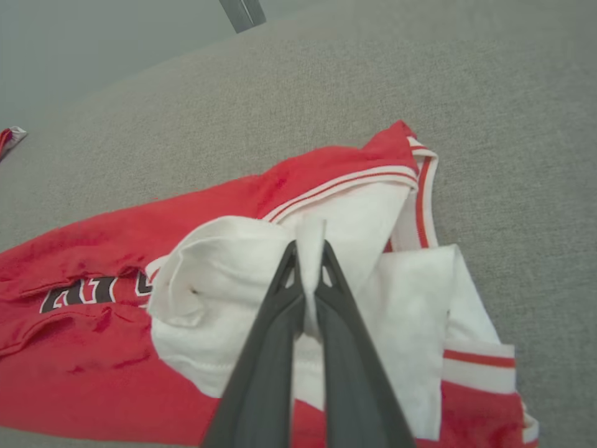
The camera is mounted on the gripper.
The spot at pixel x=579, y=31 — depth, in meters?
It's roughly 0.190 m from the lens.
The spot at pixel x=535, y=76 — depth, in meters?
It's roughly 0.183 m from the lens.
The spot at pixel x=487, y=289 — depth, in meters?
It's roughly 0.139 m from the lens.
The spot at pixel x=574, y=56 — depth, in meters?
It's roughly 0.182 m from the lens.
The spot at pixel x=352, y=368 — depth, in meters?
It's roughly 0.061 m from the lens.
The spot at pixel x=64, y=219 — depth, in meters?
It's roughly 0.277 m from the lens.
